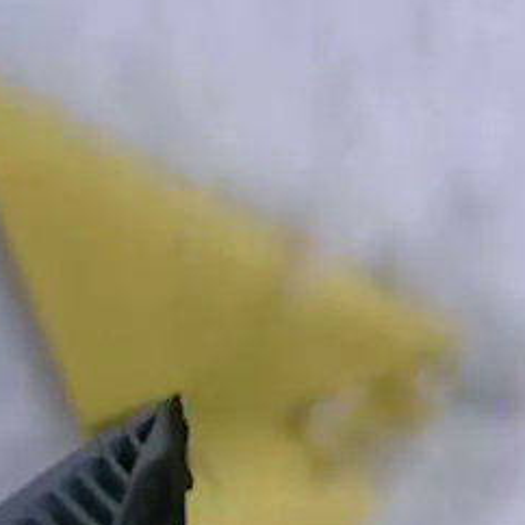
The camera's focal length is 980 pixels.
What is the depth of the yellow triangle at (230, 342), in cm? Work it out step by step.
True span ~ 4.1 cm
Opposite edges: (74, 408), (370, 284)
Span in the image = sqrt((370 - 74)**2 + (408 - 284)**2) = 321 px
Distance from the camera = focal length * true span / span in the image = 980 * 4.1 / 321 = 12.5 cm
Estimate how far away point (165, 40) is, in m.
0.11
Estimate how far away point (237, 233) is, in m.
0.12
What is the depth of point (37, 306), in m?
0.12
